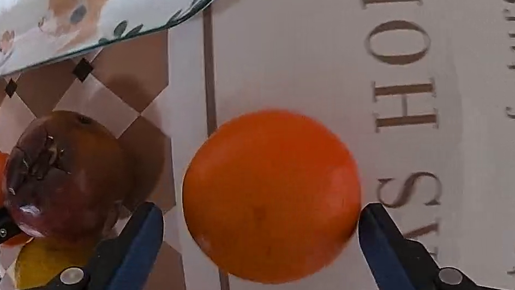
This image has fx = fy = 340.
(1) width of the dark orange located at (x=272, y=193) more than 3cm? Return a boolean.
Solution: true
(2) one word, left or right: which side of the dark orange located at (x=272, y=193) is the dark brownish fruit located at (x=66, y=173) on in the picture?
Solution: left
